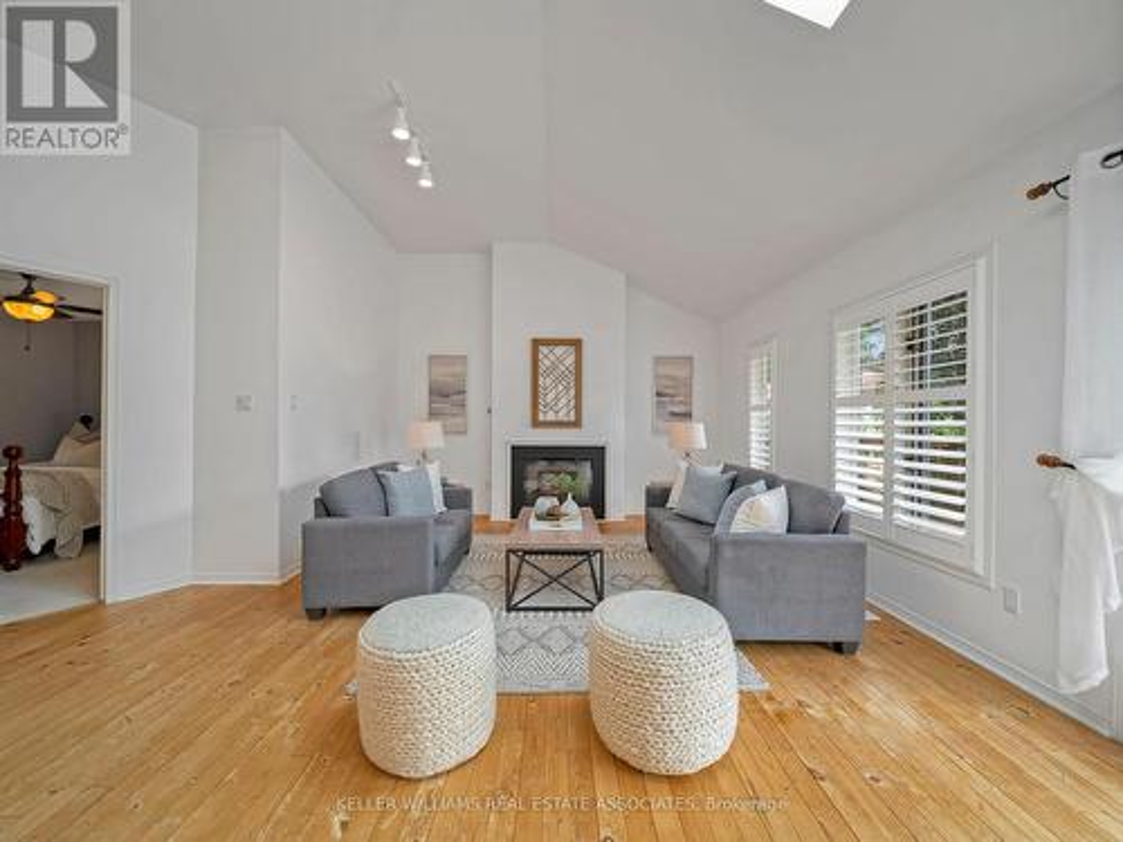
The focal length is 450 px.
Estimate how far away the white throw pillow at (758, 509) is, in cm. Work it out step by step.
Endpoints: (732, 520), (788, 520)
Physical size ~ 32.8 cm
Size in pixels = 788 - 732 = 56 px
Depth = focal length * physical size / size in pixels = 450 * 32.8 / 56 = 263.6 cm
